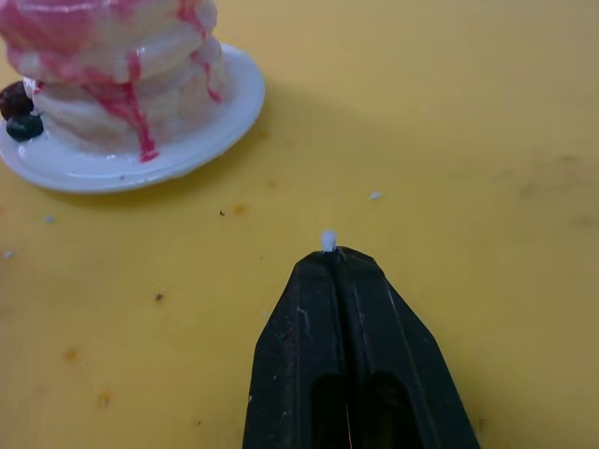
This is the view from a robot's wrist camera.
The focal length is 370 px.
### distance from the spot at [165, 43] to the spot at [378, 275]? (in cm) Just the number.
10.8

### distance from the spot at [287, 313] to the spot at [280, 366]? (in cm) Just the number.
1.1

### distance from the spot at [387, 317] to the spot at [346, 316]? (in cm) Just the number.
0.8

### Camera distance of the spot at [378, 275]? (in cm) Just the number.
8.0

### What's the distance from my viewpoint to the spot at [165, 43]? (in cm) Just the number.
12.6

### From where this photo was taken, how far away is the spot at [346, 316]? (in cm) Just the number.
7.1

